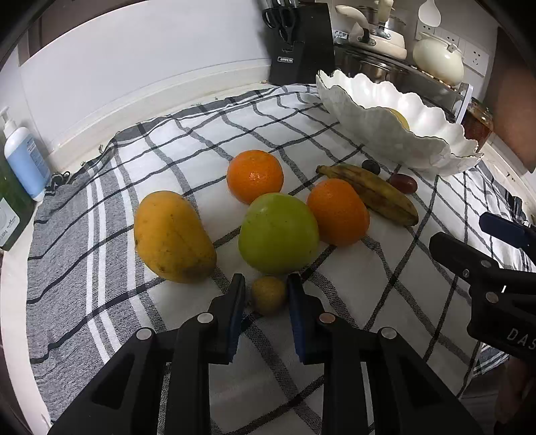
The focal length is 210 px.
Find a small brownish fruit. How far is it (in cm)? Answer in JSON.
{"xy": [269, 295], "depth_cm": 10.6}
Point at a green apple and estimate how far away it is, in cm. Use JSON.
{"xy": [278, 233], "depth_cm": 10.5}
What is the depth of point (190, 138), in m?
0.237
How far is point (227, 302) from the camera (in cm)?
8.7
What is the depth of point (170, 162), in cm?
20.6
